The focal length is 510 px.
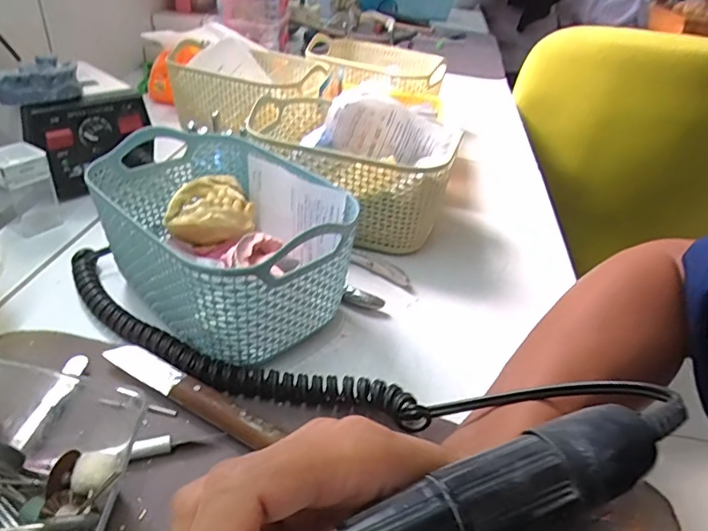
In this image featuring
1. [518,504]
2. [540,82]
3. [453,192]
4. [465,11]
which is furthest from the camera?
[465,11]

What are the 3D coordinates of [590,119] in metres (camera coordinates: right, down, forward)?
(0.391, -0.241, 0.850)

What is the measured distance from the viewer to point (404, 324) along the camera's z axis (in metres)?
0.359

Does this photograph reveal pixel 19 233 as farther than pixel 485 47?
No

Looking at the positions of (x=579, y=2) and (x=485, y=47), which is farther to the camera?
(x=579, y=2)

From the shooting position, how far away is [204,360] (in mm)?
293

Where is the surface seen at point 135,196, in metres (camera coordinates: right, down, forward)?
(-0.156, -0.050, 0.366)

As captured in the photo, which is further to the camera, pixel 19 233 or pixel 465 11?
pixel 465 11

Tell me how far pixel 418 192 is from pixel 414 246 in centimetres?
5.2

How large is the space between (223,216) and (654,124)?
75.6cm

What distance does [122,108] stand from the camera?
44.2cm

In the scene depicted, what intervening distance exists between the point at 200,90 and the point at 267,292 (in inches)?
13.83

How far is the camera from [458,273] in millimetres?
414

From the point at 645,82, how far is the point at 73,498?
0.852m

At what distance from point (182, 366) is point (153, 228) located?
0.440 feet

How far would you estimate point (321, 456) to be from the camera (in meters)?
0.149

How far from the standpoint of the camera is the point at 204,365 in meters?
0.293

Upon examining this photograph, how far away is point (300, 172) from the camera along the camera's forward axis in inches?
13.77

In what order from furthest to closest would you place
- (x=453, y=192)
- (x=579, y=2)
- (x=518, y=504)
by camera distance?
(x=579, y=2) > (x=453, y=192) > (x=518, y=504)

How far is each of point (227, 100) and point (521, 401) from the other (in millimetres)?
428

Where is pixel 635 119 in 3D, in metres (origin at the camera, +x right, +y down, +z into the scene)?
(0.446, -0.232, 0.815)

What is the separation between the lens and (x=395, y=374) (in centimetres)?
32.3

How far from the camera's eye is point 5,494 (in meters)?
0.214
